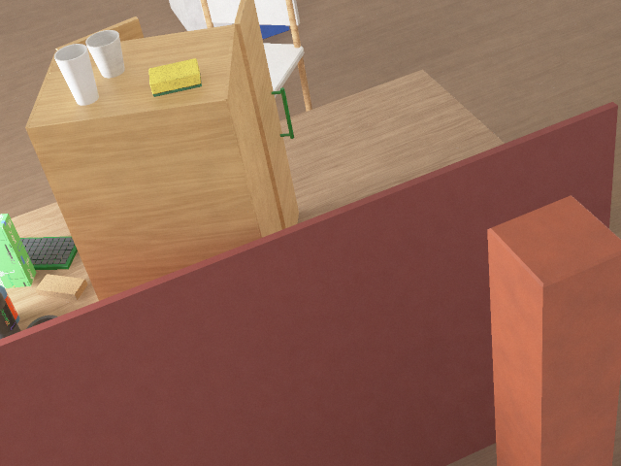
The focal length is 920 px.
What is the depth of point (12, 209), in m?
4.007
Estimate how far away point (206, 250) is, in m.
2.037
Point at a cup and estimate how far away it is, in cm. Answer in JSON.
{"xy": [107, 52], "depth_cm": 188.0}
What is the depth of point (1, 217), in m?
2.453
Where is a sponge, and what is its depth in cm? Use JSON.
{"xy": [175, 78], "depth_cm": 181.9}
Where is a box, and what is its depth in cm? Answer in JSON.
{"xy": [61, 286], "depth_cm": 250.3}
